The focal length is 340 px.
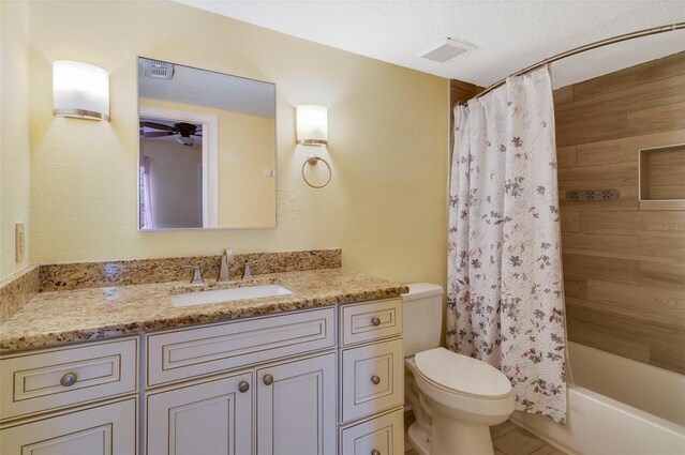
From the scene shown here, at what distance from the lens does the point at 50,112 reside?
135 centimetres

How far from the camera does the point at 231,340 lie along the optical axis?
1.13 meters

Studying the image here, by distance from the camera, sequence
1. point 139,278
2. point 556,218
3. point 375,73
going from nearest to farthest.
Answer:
point 139,278
point 556,218
point 375,73

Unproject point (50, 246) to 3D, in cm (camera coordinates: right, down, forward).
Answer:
(-116, 8, 136)

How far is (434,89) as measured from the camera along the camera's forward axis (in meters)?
2.35

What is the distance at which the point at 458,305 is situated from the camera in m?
2.28

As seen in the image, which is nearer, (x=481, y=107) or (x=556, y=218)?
(x=556, y=218)

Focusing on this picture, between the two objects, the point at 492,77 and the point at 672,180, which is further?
the point at 492,77

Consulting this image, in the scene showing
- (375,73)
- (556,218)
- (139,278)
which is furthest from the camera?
(375,73)

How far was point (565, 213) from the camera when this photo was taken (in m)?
2.47

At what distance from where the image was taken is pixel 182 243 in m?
1.60

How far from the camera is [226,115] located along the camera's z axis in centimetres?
169

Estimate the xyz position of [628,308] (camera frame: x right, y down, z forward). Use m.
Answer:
(1.78, 0.51, 2.12)

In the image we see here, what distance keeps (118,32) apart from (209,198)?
784 millimetres

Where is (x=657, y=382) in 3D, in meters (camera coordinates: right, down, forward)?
(1.78, 0.88, 1.93)

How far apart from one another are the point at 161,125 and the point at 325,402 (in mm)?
1377

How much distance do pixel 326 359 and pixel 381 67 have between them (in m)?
1.73

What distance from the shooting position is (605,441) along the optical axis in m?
1.64

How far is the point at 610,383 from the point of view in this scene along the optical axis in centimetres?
214

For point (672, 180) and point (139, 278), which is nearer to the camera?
point (139, 278)

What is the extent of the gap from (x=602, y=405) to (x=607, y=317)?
792mm

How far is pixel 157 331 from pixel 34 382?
29 cm

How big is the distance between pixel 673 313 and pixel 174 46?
298 centimetres
